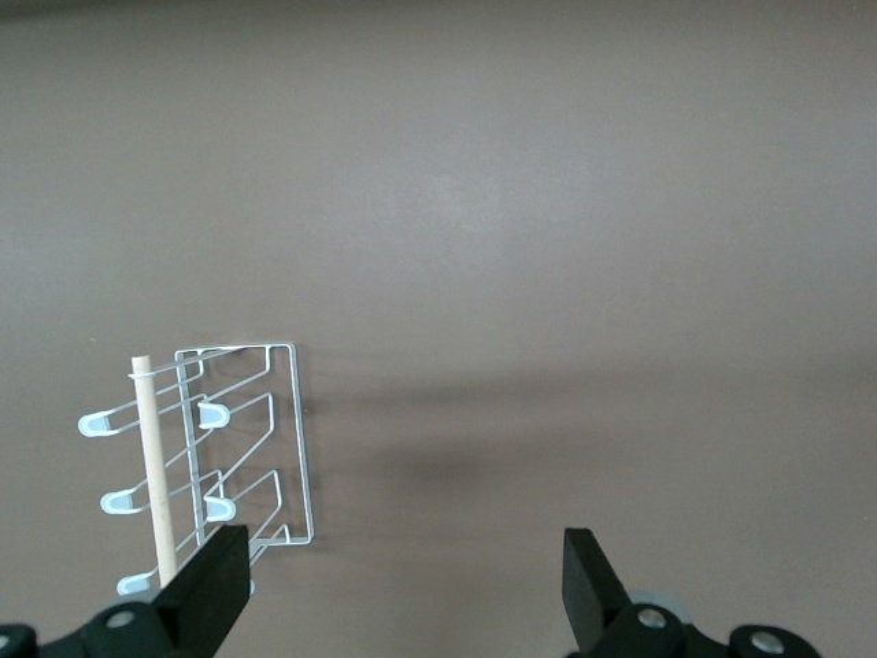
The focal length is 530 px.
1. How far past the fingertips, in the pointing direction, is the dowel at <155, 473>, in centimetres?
around 25.5 centimetres
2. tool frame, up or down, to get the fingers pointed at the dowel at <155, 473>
down
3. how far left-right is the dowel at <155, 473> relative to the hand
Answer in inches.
8.7 inches to the left
